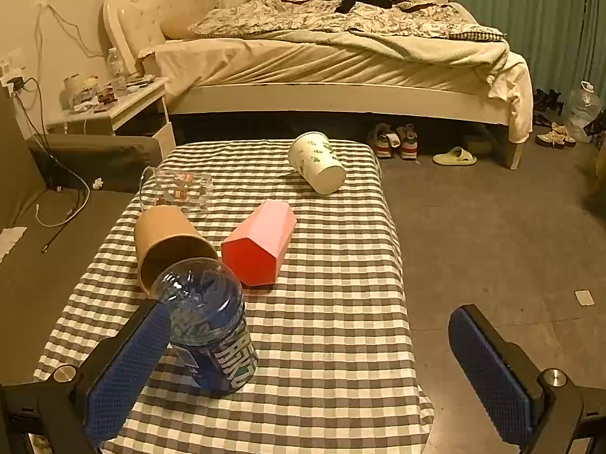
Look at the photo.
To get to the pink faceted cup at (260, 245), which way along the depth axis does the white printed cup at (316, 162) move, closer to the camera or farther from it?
closer
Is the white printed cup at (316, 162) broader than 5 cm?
Yes.
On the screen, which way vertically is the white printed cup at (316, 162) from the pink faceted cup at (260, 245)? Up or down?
up
